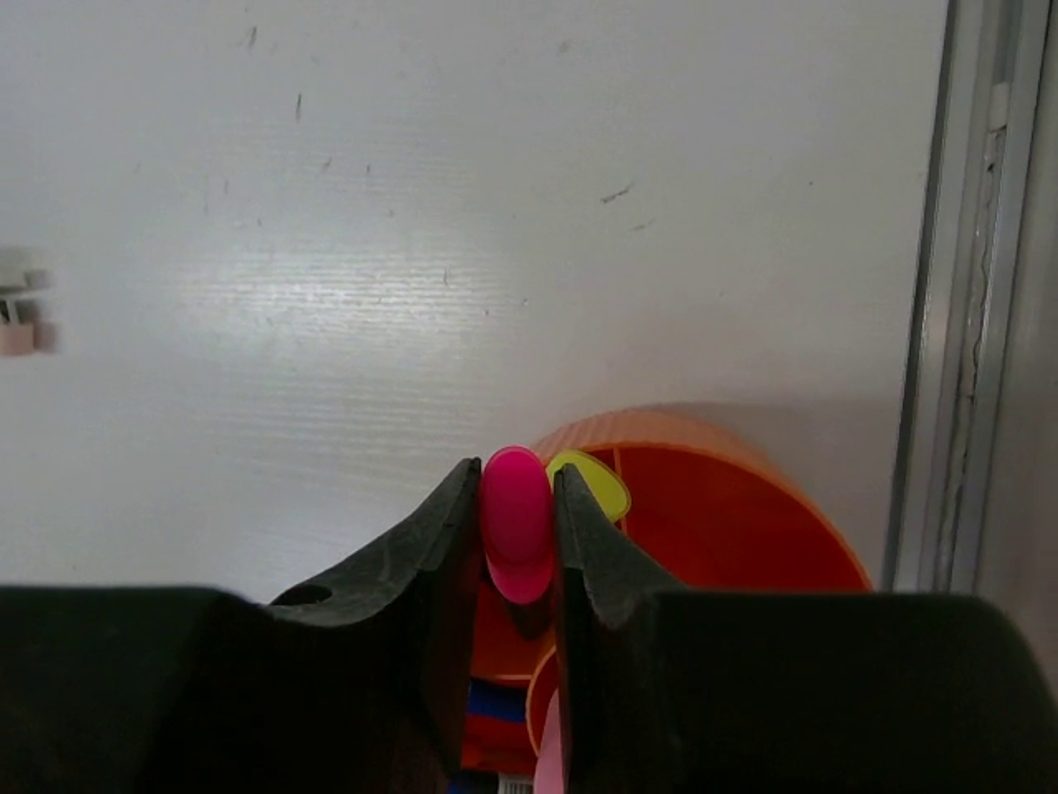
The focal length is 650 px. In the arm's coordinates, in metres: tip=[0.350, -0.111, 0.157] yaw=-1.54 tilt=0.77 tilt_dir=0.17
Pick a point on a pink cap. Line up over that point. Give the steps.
Pink cap: pixel (516, 488)
Spot straight below the gripper: (518, 475)
Error right in the picture: about 0.002 m
Error up in the picture: about 0.000 m
Picture right, in the arm's axes = (cos(yaw), sin(yaw)) = (cos(-1.54), sin(-1.54)) = (0.031, -1.000)
Picture up, in the arm's axes = (-sin(yaw), cos(yaw)) = (1.000, 0.031)
Move = error right * picture right + error up * picture up = 0.002 * (0.031, -1.000) + 0.000 * (1.000, 0.031) = (0.000, -0.002) m
Target = tip + move = (0.350, -0.111) + (0.000, -0.002) = (0.350, -0.113) m
Distance to move = sqrt(0.000^2 + (-0.002)^2) = 0.002 m
Lined up before moving (within 0.02 m)? 0.002 < 0.02, so yes
